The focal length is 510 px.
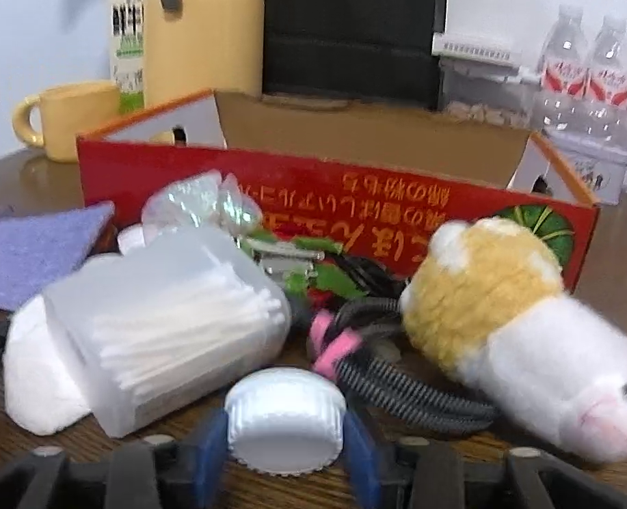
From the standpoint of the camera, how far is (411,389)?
18.1 centimetres

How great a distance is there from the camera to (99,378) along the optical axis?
0.165m

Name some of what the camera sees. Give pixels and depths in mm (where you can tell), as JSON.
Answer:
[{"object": "white plastic cap", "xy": [286, 424], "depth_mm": 133}, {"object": "plush hamster", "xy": [531, 333], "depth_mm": 166}, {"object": "bundled cable", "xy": [395, 387]}]

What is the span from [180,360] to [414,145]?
1.211 ft

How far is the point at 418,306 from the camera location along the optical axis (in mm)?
200

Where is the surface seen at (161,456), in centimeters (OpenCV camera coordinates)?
(-3.0, 3.9, 9.1)

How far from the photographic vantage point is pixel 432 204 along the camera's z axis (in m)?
0.271

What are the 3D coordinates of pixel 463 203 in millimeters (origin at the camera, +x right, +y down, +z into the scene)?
(81, -28, 266)

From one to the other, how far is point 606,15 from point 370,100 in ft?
1.128

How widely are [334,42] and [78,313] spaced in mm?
514

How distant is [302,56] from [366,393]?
524 mm

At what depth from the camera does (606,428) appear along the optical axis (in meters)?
0.139

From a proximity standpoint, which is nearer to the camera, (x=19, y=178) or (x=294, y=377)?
(x=294, y=377)

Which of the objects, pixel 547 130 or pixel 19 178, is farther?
pixel 547 130

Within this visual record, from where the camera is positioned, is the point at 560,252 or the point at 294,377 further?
the point at 560,252

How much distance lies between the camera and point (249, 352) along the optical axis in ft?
0.637

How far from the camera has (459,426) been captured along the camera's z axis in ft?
0.575

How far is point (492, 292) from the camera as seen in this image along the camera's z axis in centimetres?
17.8
